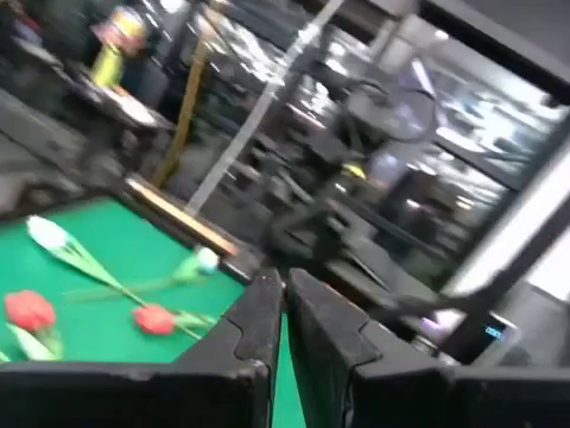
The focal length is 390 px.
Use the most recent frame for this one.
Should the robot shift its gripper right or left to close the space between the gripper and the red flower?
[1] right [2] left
[2] left
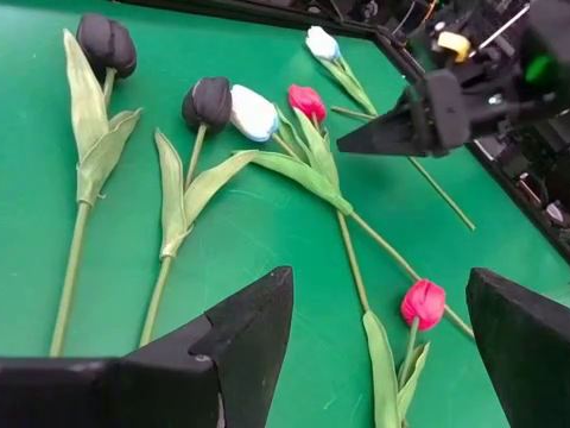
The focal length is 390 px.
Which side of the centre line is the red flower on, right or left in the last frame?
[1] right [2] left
[1] right
